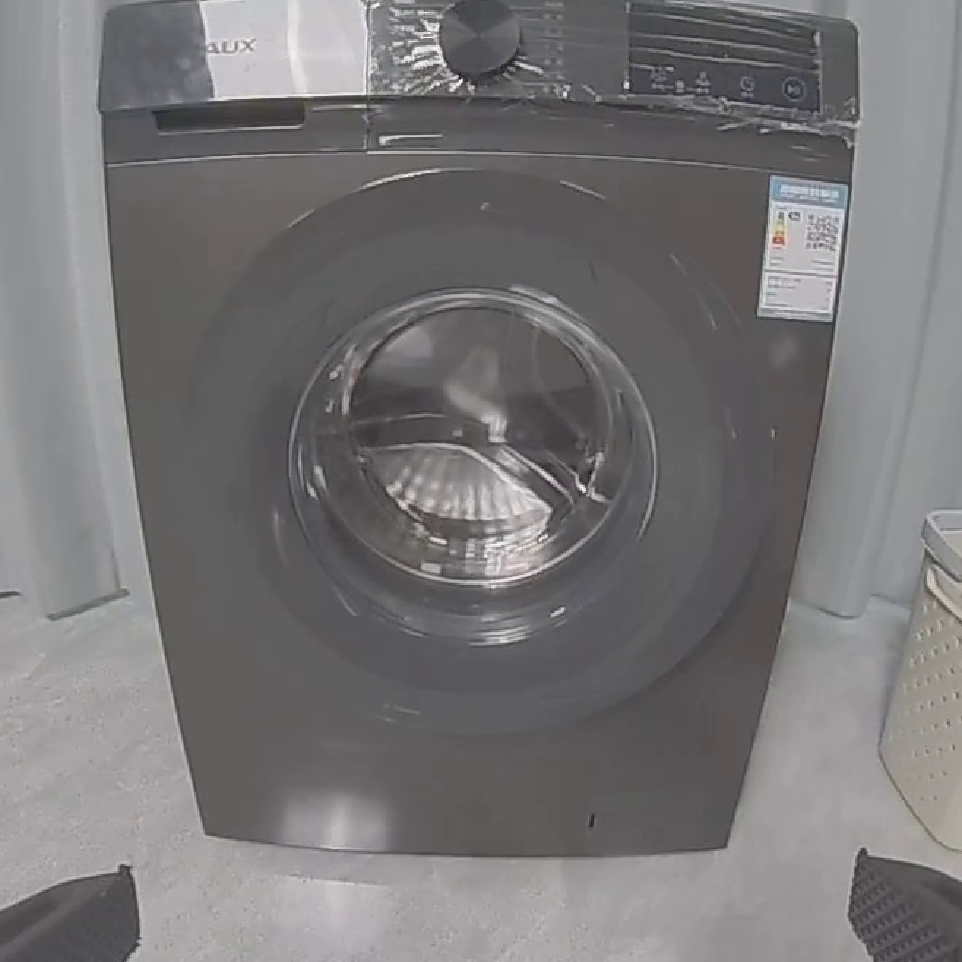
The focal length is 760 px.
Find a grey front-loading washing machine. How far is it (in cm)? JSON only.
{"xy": [483, 278], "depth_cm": 57.1}
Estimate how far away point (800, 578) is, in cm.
131.5
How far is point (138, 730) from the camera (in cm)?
98.4
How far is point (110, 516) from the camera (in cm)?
124.4
